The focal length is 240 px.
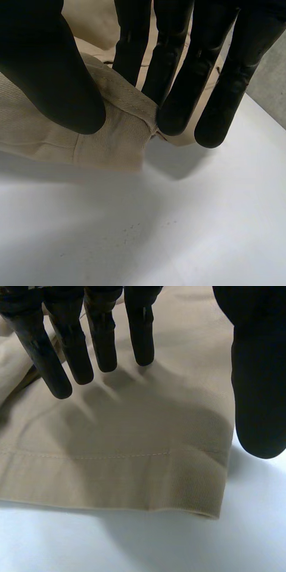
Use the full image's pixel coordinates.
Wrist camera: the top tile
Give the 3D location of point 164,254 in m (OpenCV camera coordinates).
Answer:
(0.015, 0.077, 0.162)

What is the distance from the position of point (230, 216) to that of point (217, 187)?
35 mm

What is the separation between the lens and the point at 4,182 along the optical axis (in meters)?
0.140

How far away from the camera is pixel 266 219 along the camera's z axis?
0.856 feet

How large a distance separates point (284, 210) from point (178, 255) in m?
0.204

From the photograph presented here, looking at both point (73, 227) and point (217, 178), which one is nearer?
point (73, 227)

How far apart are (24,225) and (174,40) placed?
0.136m

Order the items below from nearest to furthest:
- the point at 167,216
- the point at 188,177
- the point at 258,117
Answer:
the point at 167,216, the point at 188,177, the point at 258,117

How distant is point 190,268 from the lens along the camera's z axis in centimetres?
16.5

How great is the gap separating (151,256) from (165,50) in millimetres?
131

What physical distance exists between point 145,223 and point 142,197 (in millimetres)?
22

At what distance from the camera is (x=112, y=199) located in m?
0.173

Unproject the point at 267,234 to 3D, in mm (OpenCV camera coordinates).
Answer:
(127, 94, 242)

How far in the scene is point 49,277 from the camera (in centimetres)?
11.9

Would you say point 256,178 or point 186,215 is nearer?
point 186,215

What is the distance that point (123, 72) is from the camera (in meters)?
0.148

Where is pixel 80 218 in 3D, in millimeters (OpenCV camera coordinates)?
(-40, 48, 150)

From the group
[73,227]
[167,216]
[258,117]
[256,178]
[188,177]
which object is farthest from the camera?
[258,117]

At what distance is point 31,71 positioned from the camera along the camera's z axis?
6.4 cm

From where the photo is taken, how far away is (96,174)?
18.2 centimetres

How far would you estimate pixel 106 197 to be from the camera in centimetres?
17.0

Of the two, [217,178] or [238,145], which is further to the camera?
[238,145]

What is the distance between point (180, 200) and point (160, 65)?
0.397ft
